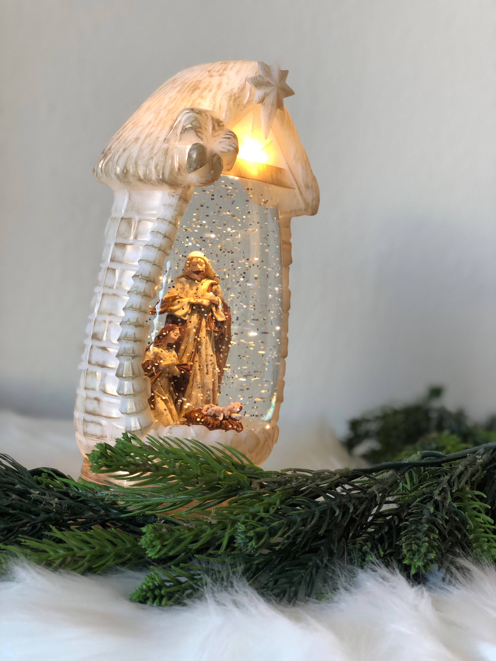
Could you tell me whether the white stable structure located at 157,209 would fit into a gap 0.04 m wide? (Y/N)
N

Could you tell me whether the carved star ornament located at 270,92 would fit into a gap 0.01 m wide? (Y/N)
N

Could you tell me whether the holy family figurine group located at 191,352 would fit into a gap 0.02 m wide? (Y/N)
N

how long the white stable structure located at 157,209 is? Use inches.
8.7 in

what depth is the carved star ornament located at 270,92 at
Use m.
0.469 m

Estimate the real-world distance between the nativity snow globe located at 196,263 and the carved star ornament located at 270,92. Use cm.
9.4 cm

